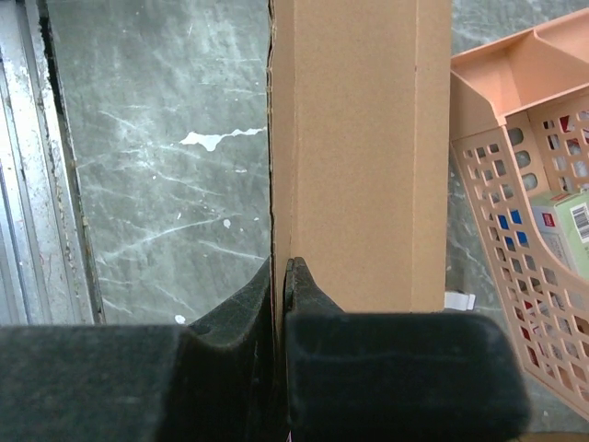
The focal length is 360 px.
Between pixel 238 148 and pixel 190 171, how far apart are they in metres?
0.05

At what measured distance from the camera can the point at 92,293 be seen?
13.90 inches

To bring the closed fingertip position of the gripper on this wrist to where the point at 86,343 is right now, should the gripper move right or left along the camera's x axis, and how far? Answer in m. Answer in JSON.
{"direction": "left", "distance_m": 0.017}

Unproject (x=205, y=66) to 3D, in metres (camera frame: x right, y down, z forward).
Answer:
(-0.091, -0.144, 0.342)

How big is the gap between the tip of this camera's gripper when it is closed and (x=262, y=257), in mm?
211

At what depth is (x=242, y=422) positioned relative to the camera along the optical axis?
0.06 meters

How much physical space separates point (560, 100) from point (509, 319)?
0.21 m

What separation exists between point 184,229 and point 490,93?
327 millimetres

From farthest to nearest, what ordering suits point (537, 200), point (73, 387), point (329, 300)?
point (537, 200) → point (329, 300) → point (73, 387)

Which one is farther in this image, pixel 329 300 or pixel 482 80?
pixel 482 80

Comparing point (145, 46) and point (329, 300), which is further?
point (145, 46)

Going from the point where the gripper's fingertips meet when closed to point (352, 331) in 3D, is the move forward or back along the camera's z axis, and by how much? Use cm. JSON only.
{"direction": "back", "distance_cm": 11.6}

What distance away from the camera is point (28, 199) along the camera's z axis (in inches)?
13.58

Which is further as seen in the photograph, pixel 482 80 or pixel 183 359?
pixel 482 80

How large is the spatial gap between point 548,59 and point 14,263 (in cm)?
52.2

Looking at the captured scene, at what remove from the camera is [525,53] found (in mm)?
325

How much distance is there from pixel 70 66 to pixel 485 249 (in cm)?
43.9

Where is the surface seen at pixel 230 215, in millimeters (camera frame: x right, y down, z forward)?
(-69, -3, 353)

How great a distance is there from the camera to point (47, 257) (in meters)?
0.35

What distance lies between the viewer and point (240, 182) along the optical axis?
351 millimetres

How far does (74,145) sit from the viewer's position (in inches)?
13.53

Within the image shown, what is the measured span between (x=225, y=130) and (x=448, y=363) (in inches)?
13.44

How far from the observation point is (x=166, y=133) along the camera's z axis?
345 mm

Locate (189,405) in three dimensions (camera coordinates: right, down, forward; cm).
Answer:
(-1.2, 2.0, 3.8)

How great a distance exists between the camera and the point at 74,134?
0.34 meters

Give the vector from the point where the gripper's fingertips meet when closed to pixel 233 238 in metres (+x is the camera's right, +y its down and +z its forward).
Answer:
(-0.063, 0.002, 0.205)

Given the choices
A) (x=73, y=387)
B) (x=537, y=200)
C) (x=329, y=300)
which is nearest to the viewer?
(x=73, y=387)
